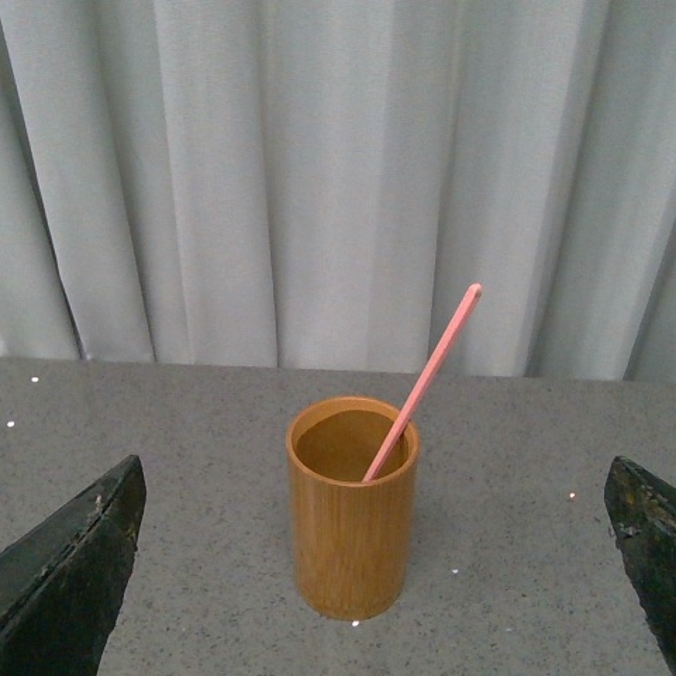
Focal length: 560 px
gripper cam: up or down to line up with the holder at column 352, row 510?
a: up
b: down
b: down
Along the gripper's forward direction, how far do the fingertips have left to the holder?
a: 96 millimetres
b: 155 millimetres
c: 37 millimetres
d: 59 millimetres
b: 155 millimetres
